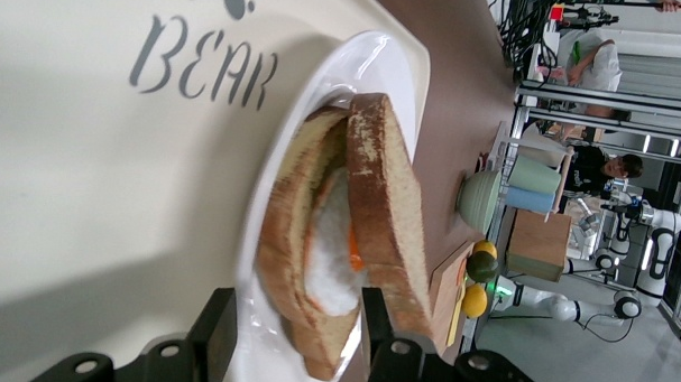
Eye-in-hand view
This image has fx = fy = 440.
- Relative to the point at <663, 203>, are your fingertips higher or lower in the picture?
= lower
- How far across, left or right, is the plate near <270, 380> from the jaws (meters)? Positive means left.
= 0.020
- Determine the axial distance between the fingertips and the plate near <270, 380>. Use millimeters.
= 70
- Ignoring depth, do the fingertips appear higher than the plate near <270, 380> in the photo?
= yes
